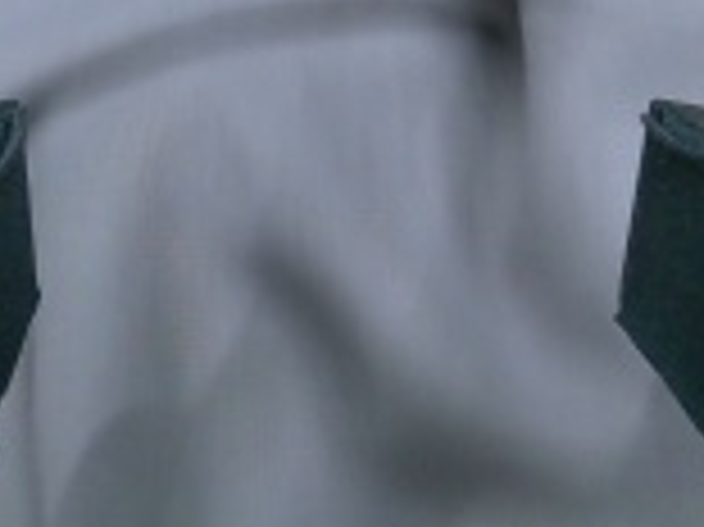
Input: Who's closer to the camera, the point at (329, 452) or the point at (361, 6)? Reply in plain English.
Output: Of the two, the point at (329, 452) and the point at (361, 6), the one nearest the camera is the point at (329, 452).
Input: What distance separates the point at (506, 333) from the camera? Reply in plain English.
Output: Looking through the camera, the point at (506, 333) is about 15.9 cm away.
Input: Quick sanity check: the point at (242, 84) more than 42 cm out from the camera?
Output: no
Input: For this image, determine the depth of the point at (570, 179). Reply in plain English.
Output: The point at (570, 179) sits 17.0 cm from the camera.
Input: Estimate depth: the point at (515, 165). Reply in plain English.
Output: Looking through the camera, the point at (515, 165) is about 17.3 cm away.
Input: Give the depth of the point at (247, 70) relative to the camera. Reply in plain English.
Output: In this image, the depth of the point at (247, 70) is roughly 17.8 cm.
